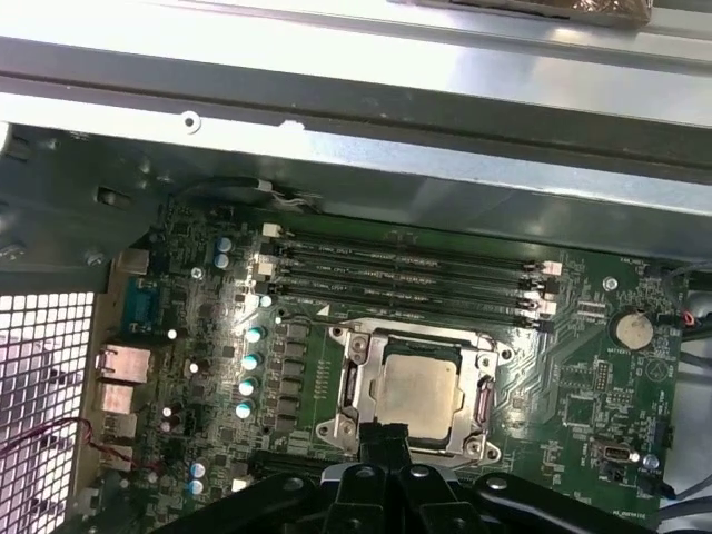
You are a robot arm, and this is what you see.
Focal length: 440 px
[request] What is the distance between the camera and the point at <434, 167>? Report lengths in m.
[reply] Roughly 0.097 m from the viewpoint.
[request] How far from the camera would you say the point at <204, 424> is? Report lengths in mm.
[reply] It's 245 mm away.
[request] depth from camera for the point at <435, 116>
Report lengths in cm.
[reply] Approximately 9.5 cm.
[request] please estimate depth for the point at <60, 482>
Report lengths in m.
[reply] 0.203 m or so.
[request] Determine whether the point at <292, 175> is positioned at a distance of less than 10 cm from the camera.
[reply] no
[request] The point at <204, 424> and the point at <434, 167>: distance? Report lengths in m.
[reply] About 0.210 m.
